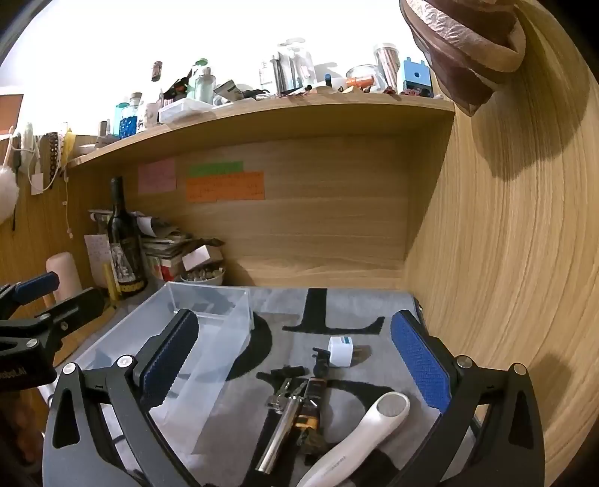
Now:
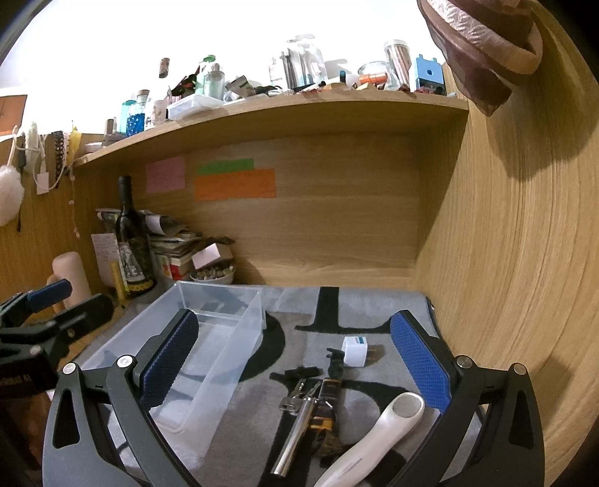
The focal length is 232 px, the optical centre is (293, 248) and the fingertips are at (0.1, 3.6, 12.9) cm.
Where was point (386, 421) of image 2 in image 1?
[370, 420]
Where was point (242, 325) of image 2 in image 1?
[229, 325]
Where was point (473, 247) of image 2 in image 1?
[459, 246]
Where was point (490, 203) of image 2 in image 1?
[475, 202]
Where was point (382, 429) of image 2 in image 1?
[367, 428]
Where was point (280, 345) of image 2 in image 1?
[268, 345]
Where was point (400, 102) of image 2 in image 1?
[384, 104]
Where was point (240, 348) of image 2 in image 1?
[228, 348]
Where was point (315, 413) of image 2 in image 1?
[300, 411]
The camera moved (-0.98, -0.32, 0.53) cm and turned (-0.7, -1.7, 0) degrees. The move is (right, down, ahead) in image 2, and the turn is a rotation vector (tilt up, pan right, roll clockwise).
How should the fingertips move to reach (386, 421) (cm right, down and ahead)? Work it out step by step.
In image 1: (370, 420)
Lens distortion: too large to triangulate
Depth ≈ 15.9 cm
Right of the camera ≈ 8.7 cm
Down from the camera ≈ 16.3 cm
Offset = (right, down, depth) − fingertips = (8.7, 16.3, 15.9) − (0.1, 3.6, 12.9) = (8.6, 12.7, 3.0) cm
Would closing now pinch that exact spot? no
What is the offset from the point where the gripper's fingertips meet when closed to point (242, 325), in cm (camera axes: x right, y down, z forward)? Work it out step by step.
In image 1: (229, 325)
Lens distortion: small
With the camera's turn undone = (229, 325) rotated by (0.7, 1.7, 0) degrees = (237, 321)
Parallax in x = 237 − 242 = -5 px, too small to triangulate
Depth ≈ 27.3 cm
Right of the camera ≈ -6.4 cm
Down from the camera ≈ 9.6 cm
Offset = (right, down, depth) − fingertips = (-6.4, 9.6, 27.3) − (0.1, 3.6, 12.9) = (-6.5, 6.0, 14.4) cm
Would closing now pinch that exact spot? no
